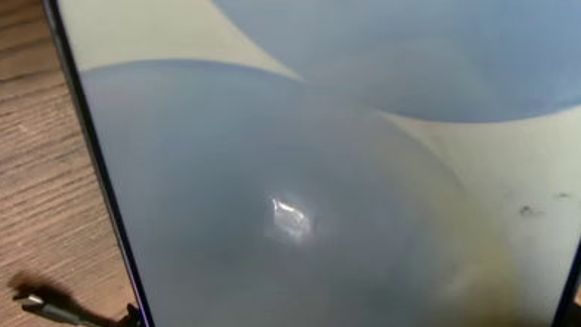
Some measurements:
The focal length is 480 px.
1. Which has the lower depth value, the surface at (x=565, y=64) or the surface at (x=365, y=270)?
surface at (x=565, y=64)
2. How far is the surface at (x=467, y=314) from where the picture was taken, in centimetres? Roughly is fine. Just the number.
8
3. Where along the depth axis is the surface at (x=250, y=74), counting from the camera, in centimetres? Roughly is fine. Just the number.
7
4. What is the distance between the camera and the surface at (x=161, y=39), in centimetres? Roughly is fine. Just the number.
7
5. Looking at this photo, what's the depth of the surface at (x=362, y=233), in centimetres? Roughly is fine. Just the number.
8
6. If I drew a straight line from the surface at (x=365, y=270) to the surface at (x=250, y=74), how long would it be, in centimetres? Roughly is fine. Just the number.
4
7. What is the depth value of the surface at (x=286, y=21), in centimetres? Roughly is fine. Just the number.
6
